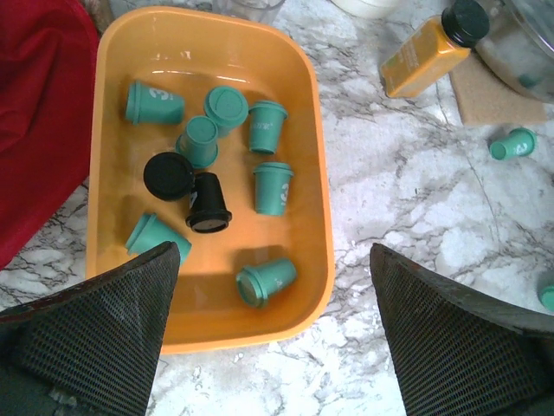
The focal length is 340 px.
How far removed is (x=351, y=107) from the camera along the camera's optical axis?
36.8 cm

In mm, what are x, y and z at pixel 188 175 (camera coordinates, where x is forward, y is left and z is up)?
(248, 65, 25)

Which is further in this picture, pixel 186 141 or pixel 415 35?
pixel 415 35

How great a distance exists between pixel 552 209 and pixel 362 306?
1.031 feet

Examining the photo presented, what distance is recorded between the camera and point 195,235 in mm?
282

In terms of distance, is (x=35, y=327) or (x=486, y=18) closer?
(x=35, y=327)

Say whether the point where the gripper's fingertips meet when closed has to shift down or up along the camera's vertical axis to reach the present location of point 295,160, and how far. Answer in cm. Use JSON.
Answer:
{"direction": "up", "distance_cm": 6.0}

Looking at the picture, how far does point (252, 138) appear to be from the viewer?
0.299m

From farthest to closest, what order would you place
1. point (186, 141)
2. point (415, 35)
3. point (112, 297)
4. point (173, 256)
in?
point (415, 35) > point (186, 141) > point (173, 256) > point (112, 297)

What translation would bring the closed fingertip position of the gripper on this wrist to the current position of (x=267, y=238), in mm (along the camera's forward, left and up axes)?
(151, 2, -8)

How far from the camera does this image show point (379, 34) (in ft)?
1.324

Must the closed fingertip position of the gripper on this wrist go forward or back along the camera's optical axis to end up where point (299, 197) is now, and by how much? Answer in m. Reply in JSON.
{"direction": "forward", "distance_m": 0.139}

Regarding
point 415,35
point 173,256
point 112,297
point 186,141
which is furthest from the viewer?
point 415,35

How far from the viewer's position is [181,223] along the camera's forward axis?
0.280 metres

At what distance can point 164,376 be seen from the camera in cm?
25.6

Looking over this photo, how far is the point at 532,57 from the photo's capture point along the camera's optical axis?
1.223ft

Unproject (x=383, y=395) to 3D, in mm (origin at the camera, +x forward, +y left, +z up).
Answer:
(309, -98, -171)

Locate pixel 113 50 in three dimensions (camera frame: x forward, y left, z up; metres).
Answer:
(0.237, 0.115, 0.112)

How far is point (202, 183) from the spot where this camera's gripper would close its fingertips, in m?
0.132

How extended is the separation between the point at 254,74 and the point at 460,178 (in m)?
0.265

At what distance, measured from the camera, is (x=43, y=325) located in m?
0.067

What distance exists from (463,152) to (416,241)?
13.7cm

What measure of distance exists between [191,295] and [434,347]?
216mm

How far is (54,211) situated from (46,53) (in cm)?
12.9

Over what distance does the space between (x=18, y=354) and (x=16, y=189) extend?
234 millimetres

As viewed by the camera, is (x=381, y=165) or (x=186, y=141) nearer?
(x=186, y=141)

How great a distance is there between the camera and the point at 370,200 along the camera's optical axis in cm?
35.0
